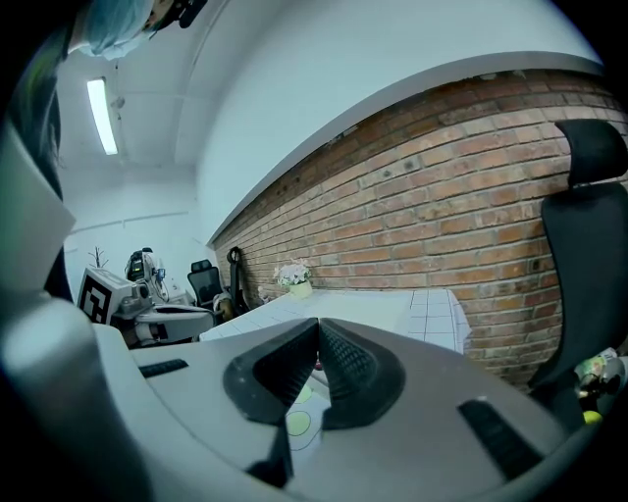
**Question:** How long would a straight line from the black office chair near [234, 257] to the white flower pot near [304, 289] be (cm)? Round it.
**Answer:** Best guess: 119 centimetres.

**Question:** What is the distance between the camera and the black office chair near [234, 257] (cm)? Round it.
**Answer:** Maybe 153 centimetres.

